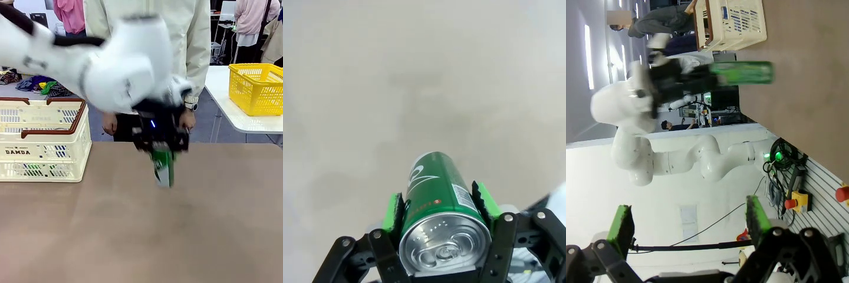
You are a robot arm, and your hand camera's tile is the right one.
Tell me which of point <600, 201> and the basket at <736, 24> is more distant from the lens. Reply in plain English.
In terms of distance to the camera, between point <600, 201> and the basket at <736, 24> the larger belongs to point <600, 201>.

The can at <741, 72>: more than 0.2 m from the lens or not?
Yes

Depth-wise, which is further back, point <578, 28> or point <610, 29>? Reply in plain English.
Of point <578, 28> and point <610, 29>, the one farther from the camera is point <610, 29>.

How much farther from the viewer is point <598, 74> than point <692, 197>? (in m) Reply in plain English.
The depth offset of point <598, 74> relative to point <692, 197> is 1.0 m.

Taking depth into account, what's the distance between the basket at <736, 24> and point <598, 74>? (in m) Reply in plain English.
A straight line from the basket at <736, 24> to point <598, 74> would be 3.3 m long.

